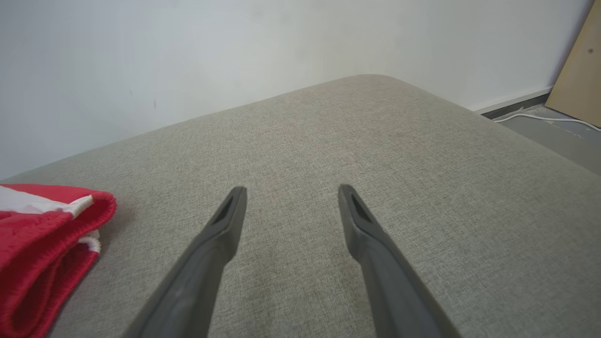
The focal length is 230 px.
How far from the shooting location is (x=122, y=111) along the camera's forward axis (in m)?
0.469

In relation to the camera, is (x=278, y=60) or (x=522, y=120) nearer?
(x=278, y=60)

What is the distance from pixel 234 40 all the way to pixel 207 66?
0.244 ft

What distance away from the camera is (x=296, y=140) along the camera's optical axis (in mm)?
247

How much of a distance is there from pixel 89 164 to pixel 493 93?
98.5 cm

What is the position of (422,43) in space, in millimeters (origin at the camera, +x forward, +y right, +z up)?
(543, 290, 347)

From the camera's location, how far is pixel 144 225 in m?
0.183

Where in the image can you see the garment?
[37,234]

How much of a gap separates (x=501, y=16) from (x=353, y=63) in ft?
1.347

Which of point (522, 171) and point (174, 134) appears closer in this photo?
point (522, 171)

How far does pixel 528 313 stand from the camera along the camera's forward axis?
0.374 feet

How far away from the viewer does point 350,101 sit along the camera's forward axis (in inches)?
12.30

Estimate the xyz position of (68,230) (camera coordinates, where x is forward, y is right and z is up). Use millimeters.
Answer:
(150, -158, -29)

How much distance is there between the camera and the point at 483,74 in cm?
64.2

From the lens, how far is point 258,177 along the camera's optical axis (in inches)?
8.20

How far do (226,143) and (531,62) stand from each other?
3.069 feet

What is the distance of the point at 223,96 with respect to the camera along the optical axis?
0.505m

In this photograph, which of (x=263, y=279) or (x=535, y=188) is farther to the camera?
(x=535, y=188)
